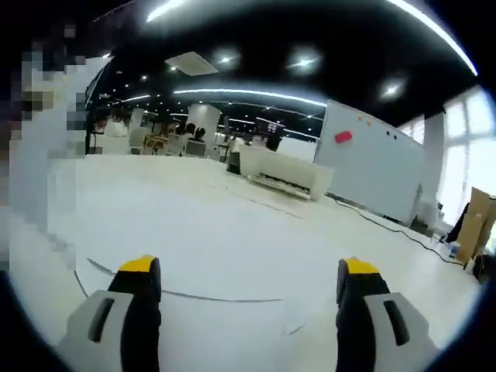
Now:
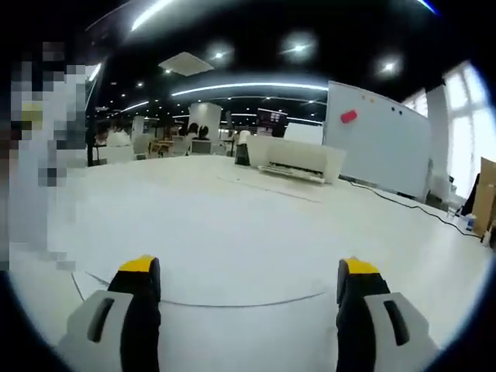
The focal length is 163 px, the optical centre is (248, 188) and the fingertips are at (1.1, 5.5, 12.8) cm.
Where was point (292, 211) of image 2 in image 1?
[274, 224]
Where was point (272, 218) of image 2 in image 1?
[255, 228]
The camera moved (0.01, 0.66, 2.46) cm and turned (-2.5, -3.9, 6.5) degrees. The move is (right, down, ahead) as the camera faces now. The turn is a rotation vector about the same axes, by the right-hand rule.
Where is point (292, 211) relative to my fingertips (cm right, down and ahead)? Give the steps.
Match in image 1: (274, 224)
Lens distortion: small
With the camera's turn undone = (274, 224) rotated by (2.5, 3.9, -6.5) degrees = (289, 213)
Parallax in x = 289 − 292 = -3 px, too small to triangulate
Estimated depth ≈ 28.0 cm
Right of the camera ≈ 7.8 cm
Down from the camera ≈ 4.2 cm
Offset = (right, down, depth) − fingertips = (7.8, 4.2, 28.0) − (1.1, 5.5, 12.8) = (6.7, -1.3, 15.2) cm
Is that point where the fingertips would close? no
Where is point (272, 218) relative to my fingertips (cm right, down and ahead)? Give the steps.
Match in image 1: (255, 228)
Lens distortion: small
With the camera's turn undone = (255, 228) rotated by (2.5, 3.9, -6.5) degrees = (270, 219)
Parallax in x = 270 − 272 = -2 px, too small to triangulate
Estimated depth ≈ 24.5 cm
Right of the camera = (x − centre x) × depth ÷ focal length = (272 − 248) × 24.5 ÷ 163 = 3.6 cm
Down from the camera = (y − centre y) × depth ÷ focal length = (218 − 188) × 24.5 ÷ 163 = 4.5 cm
Offset = (right, down, depth) − fingertips = (3.6, 4.5, 24.5) − (1.1, 5.5, 12.8) = (2.5, -1.0, 11.7) cm
Is that point where the fingertips would close? no
